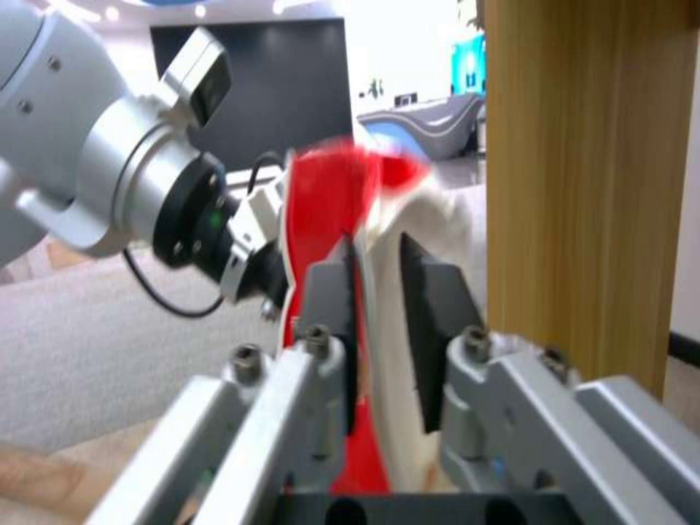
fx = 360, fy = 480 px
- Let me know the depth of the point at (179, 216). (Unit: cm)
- Estimated at 23.8 cm.
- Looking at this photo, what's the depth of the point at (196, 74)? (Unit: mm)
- Its depth is about 263 mm.
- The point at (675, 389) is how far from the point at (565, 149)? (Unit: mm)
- Best guess: 610 mm.
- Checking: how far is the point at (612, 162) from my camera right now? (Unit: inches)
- The depth is 23.3 in.
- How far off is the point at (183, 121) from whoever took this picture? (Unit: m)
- About 0.267 m from the camera.
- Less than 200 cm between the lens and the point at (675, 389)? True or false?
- True.
